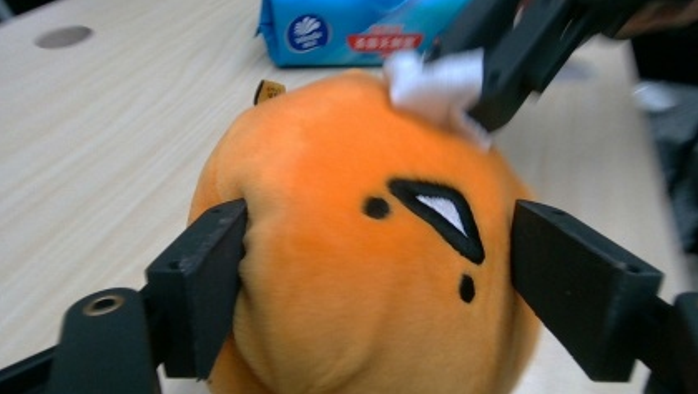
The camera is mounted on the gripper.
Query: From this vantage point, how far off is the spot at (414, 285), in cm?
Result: 7.4
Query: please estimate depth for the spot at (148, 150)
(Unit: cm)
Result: 24.4
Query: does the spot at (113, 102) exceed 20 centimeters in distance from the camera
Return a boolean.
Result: True
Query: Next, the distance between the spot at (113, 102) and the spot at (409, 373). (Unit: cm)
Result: 30.8
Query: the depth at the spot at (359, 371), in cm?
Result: 6.9
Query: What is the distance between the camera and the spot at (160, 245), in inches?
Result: 7.6
